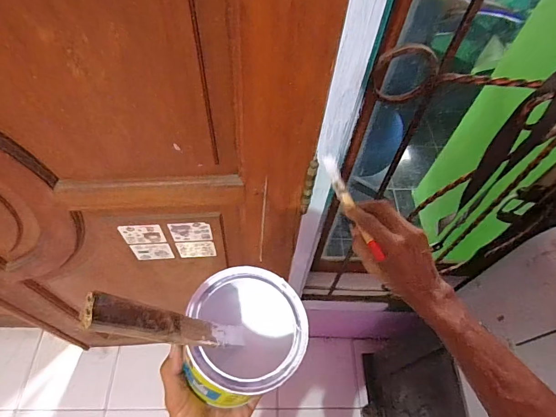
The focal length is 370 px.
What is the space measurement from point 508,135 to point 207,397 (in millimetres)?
522

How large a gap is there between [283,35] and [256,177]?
23.5 centimetres

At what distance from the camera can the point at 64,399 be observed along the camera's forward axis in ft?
4.158

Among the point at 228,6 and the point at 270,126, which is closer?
the point at 228,6

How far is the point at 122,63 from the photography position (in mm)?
384

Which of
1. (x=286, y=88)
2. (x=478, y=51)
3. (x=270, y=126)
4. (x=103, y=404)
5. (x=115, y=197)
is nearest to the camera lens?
(x=286, y=88)

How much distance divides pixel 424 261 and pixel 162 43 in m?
0.379

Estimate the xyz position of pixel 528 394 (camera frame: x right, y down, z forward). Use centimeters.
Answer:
(24.4, 18.2, 35.5)

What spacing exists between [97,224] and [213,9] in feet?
1.521

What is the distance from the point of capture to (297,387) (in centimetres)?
134.6

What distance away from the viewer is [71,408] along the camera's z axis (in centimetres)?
126.2

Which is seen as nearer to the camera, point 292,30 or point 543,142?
point 292,30

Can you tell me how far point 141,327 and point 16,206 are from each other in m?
0.483

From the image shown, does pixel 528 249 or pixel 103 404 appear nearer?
pixel 528 249

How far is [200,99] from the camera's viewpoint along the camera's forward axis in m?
0.433

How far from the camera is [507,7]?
6.640ft

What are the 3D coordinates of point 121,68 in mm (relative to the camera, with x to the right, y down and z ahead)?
(-166, -149, 388)

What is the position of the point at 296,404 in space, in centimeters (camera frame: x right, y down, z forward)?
(6.5, 71.1, 132.4)

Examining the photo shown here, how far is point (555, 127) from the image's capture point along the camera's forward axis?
50.2 cm

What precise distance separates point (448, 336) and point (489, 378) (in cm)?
5.4

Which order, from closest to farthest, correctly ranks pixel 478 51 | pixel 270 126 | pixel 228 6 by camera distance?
pixel 228 6
pixel 270 126
pixel 478 51

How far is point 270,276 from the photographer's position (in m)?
0.343

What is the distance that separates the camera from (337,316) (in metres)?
1.405
